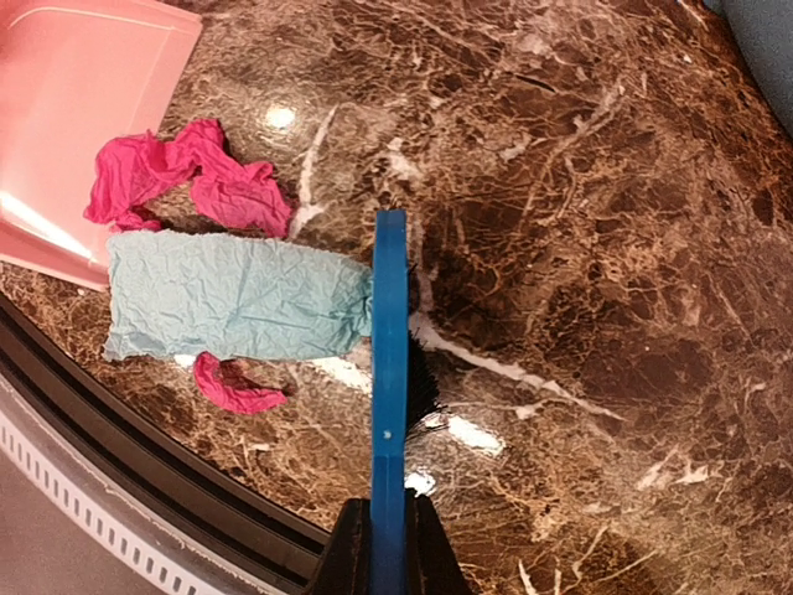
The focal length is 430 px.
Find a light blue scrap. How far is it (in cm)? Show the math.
Location: (227, 296)
Edges: (238, 238), (238, 356)
Size in pixels = 356 - 238 = 118 px
True size ≈ 4.6 cm
Distance = focal length × true size / size in pixels = 430 × 4.6 / 118 = 16.8 cm
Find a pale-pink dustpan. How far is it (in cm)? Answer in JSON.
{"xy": [92, 68], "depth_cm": 15.8}
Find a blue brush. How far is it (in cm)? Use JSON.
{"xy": [389, 291], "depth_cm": 9.2}
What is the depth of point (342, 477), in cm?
18.4
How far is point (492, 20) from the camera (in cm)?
15.3
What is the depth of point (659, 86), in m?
0.145
